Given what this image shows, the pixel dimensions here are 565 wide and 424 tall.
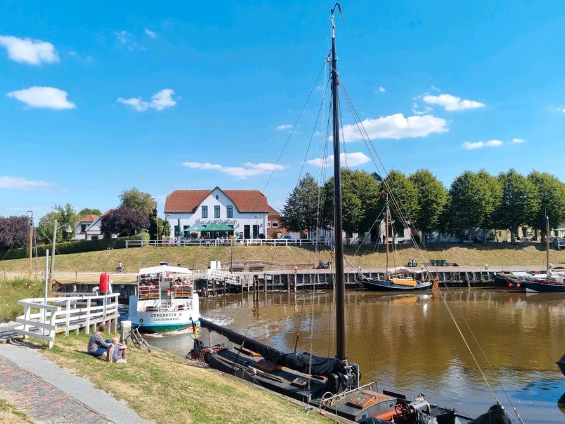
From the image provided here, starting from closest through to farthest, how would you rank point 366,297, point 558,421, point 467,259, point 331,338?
point 558,421
point 331,338
point 366,297
point 467,259

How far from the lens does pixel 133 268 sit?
52066mm

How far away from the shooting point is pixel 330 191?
64.9 metres

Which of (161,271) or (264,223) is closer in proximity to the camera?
(161,271)

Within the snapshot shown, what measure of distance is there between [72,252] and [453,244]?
59474mm

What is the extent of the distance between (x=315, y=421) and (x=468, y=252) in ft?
194

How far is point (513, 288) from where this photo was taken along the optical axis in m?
45.5

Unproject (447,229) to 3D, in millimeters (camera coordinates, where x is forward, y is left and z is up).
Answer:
(63976, -25735, -2743)

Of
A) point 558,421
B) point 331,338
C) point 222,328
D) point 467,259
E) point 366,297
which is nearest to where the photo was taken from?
point 558,421

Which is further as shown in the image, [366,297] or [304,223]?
[304,223]

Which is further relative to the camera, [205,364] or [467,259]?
[467,259]

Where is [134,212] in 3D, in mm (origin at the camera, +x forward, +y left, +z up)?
(71821, 26206, -73)

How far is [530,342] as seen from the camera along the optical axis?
22987 mm

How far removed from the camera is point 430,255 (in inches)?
2369

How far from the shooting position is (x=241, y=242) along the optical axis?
2355 inches

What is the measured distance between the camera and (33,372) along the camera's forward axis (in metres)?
9.42

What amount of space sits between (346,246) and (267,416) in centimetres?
5482

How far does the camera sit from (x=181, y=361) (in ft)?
49.5

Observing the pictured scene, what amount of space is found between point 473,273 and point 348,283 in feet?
50.1

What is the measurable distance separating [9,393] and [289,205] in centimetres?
6033

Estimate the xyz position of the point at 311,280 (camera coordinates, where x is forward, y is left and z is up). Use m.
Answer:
(47.98, -3.39, -8.05)

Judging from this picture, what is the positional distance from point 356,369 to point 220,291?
1299 inches

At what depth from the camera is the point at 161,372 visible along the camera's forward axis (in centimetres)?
1142
